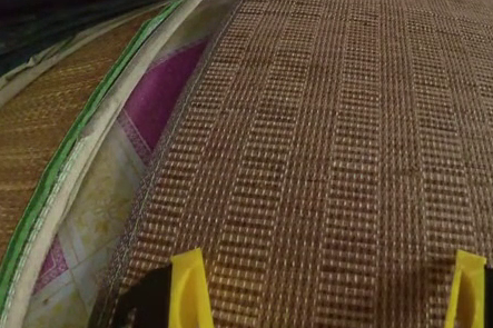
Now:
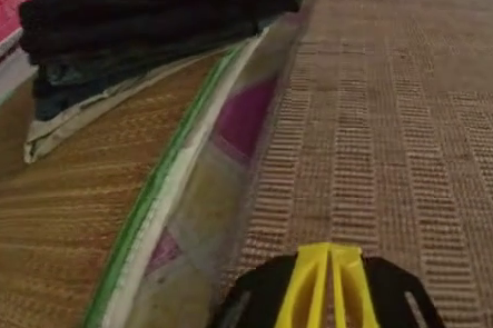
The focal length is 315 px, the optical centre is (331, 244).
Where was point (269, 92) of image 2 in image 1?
[192, 65]
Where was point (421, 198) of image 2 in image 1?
[331, 231]
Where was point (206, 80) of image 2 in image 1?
[126, 48]
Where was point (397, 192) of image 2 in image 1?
[302, 220]
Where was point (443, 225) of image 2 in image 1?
[352, 274]
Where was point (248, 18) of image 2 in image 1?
out of view
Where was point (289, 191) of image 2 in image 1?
[173, 208]
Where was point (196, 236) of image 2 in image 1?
[82, 250]
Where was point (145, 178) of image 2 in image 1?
[39, 176]
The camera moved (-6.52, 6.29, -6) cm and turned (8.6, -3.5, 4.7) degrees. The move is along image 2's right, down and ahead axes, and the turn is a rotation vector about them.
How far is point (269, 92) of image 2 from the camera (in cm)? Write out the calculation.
Match in image 1: (192, 65)
Lens distortion: too large to triangulate
Estimated depth ≈ 40.9 cm
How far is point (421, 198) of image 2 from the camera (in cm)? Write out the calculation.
Match in image 1: (331, 231)
Lens distortion: small
Corrected for the turn = (331, 231) rotated by (-8.6, 3.5, -4.7) degrees = (351, 278)
Shift in y = 278 − 198 = 80 px
Pixels from centre = 278 − 244 = 34 px
Depth = (focal length × move down − pixels from centre × move ahead) / shift = (315 × 6.29 − 34 × (-6)) / 80 = (1981.35 − (-204)) / 80 = 2185.35 / 80 = 27.3 cm
